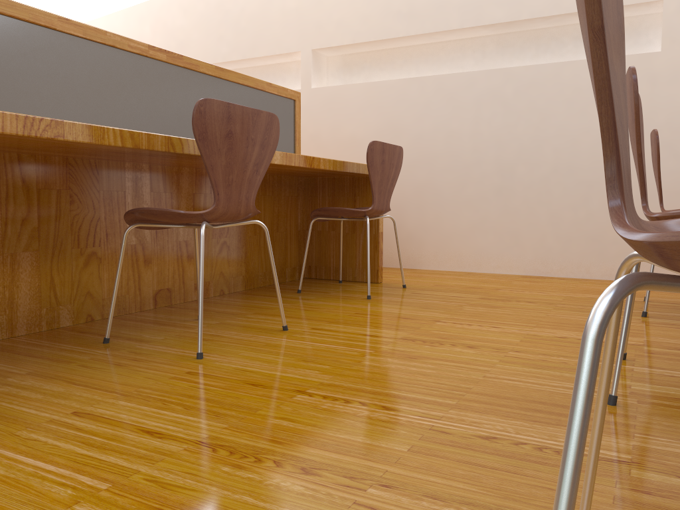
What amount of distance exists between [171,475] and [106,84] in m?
1.66

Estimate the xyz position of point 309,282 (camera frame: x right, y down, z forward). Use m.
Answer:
(-0.16, 0.15, 3.10)

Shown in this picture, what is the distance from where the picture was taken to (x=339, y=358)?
157cm

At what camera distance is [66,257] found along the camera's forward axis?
1947 mm

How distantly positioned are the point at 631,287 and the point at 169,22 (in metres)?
4.87

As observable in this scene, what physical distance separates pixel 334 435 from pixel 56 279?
1.29 meters

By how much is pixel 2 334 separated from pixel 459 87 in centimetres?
279

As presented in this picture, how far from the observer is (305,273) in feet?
10.8

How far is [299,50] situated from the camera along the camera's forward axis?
407 cm

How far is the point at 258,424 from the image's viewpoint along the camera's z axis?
109 cm

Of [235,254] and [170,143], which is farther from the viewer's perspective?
[235,254]

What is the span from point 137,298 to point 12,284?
0.50 meters

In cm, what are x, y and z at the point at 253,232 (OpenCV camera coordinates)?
(-42, -11, 284)

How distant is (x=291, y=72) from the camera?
14.3 ft

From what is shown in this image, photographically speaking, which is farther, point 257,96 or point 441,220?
point 441,220

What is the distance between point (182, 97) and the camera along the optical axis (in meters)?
2.45

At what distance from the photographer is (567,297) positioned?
2.62 m

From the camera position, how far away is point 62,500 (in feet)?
2.65

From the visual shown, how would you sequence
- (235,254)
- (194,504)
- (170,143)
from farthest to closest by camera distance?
(235,254) → (170,143) → (194,504)

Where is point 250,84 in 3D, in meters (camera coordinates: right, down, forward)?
(-0.43, -0.82, 2.83)

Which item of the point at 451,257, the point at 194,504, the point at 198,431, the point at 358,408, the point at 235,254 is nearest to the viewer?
the point at 194,504

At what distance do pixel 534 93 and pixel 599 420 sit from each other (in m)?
3.03

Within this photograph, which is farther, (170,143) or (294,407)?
(170,143)
